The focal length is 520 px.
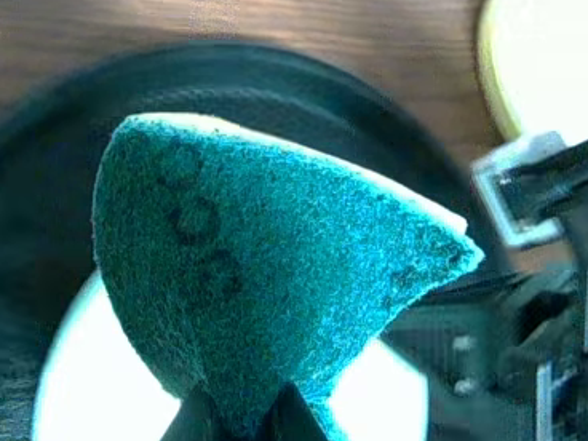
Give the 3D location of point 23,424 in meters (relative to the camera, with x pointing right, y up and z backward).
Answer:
(-0.104, -0.078, -0.189)

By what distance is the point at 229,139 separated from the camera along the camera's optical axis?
0.09 metres

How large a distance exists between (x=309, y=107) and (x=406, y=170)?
7.5 cm

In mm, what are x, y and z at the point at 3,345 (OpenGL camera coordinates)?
(-111, -48, -188)

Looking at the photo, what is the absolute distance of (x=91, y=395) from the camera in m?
0.19

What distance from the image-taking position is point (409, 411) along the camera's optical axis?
0.27 meters

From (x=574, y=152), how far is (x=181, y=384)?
17.2 centimetres

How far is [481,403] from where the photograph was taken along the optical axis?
21.3 cm

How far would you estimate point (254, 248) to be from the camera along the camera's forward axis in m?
0.09

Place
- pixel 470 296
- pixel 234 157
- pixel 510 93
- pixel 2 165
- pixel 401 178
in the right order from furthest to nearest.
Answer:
pixel 510 93 → pixel 401 178 → pixel 470 296 → pixel 2 165 → pixel 234 157

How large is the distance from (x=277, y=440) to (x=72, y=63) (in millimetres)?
205

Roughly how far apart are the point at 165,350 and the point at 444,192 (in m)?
0.26

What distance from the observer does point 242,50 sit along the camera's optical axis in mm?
251

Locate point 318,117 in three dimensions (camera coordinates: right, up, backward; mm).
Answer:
(13, 56, -285)

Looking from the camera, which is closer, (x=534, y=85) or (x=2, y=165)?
(x=2, y=165)

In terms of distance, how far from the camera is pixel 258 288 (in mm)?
87

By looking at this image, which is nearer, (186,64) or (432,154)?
(186,64)

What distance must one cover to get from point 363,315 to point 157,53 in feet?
0.58

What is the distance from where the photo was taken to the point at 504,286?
222 mm

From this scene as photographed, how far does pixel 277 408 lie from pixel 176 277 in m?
0.03

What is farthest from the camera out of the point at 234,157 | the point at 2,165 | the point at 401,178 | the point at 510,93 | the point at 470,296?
the point at 510,93

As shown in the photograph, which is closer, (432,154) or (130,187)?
(130,187)

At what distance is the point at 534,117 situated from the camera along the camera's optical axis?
39.1cm
